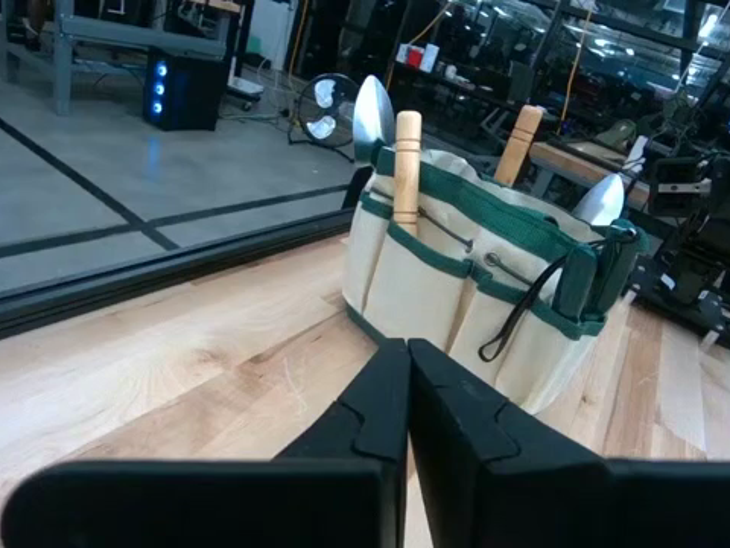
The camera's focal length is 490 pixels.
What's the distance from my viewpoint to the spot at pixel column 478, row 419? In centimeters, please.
6.8 cm
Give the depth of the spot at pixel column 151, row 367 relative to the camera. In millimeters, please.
312 mm
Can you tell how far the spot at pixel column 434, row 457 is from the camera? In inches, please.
3.1 in
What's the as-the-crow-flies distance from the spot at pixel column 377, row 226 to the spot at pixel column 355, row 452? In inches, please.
13.1 in
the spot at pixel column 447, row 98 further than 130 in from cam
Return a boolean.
True
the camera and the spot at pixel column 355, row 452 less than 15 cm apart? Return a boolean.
True
